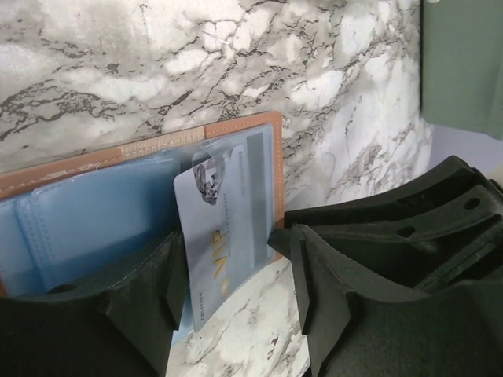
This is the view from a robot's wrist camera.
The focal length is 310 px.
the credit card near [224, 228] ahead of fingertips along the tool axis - 0.9 cm
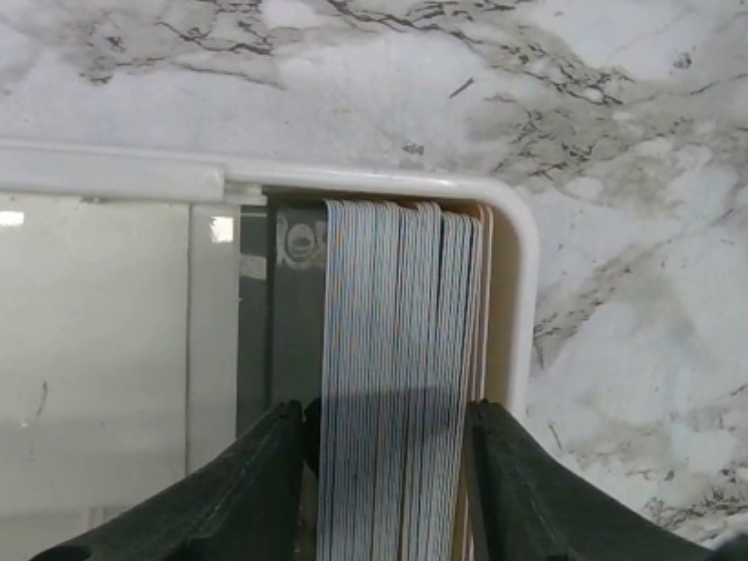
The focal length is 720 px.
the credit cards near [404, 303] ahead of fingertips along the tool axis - 2.0 cm
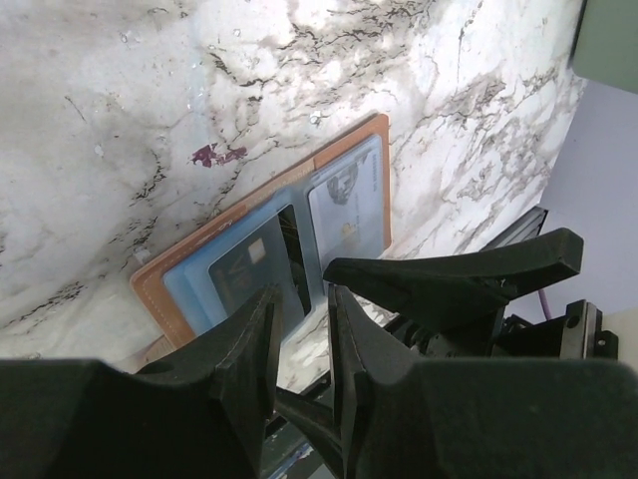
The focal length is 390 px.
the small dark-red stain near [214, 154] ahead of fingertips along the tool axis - 4.8 cm
